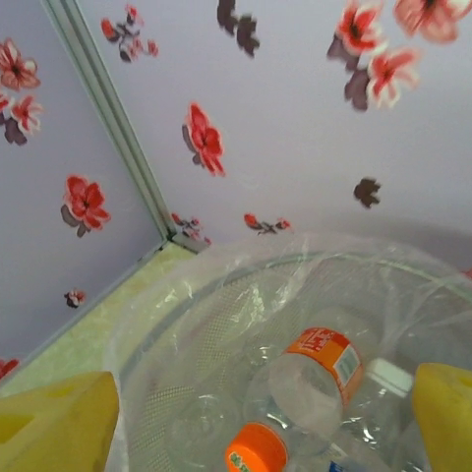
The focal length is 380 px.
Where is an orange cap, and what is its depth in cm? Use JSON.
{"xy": [257, 449], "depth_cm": 19.7}
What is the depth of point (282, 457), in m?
0.205
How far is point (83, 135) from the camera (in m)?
0.653
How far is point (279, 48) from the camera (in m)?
0.393
